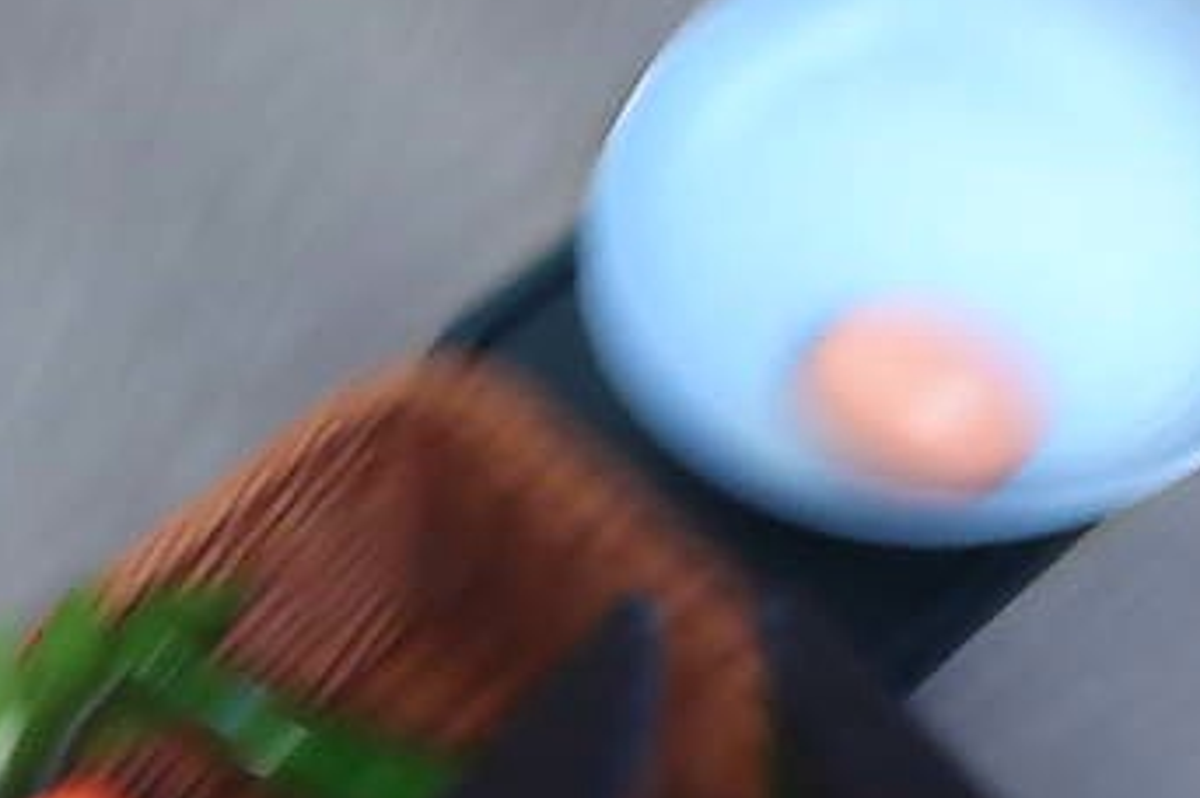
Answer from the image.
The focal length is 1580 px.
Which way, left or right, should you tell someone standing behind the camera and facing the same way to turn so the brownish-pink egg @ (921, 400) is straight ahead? Right
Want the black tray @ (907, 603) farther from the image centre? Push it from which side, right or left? Left
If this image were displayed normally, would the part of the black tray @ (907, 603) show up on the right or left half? Right
